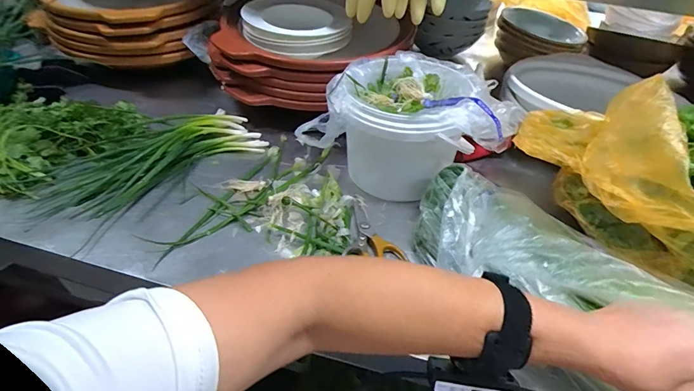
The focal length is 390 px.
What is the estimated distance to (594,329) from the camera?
28.4cm

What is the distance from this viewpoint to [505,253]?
376 millimetres

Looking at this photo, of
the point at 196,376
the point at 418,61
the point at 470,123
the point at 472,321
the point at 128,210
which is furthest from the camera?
the point at 418,61

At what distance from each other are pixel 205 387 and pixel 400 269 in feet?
0.492

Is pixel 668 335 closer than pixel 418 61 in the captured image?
Yes

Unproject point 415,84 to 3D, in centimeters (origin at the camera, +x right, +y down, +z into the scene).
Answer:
(10.9, -17.7, 62.0)

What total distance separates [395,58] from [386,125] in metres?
0.194

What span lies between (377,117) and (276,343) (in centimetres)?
34.9

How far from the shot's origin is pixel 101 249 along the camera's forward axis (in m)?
0.508

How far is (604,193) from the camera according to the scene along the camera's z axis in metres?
0.496

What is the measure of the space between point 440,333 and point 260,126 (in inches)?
22.97

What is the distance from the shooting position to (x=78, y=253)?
1.600 ft

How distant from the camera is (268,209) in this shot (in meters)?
0.590

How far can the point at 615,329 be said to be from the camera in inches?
11.37

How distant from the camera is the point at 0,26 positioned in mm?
633

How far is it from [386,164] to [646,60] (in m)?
0.914

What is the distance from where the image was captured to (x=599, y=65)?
2.759 feet

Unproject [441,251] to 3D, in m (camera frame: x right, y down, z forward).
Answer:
(0.112, 0.067, 0.462)

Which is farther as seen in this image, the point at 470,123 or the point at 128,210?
the point at 128,210

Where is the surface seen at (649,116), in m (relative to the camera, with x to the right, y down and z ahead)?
(0.351, -0.092, 0.450)

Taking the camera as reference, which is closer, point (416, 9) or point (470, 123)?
point (470, 123)

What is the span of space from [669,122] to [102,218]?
0.725 m

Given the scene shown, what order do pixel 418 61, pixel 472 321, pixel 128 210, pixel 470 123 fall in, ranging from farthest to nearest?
pixel 418 61 → pixel 128 210 → pixel 470 123 → pixel 472 321
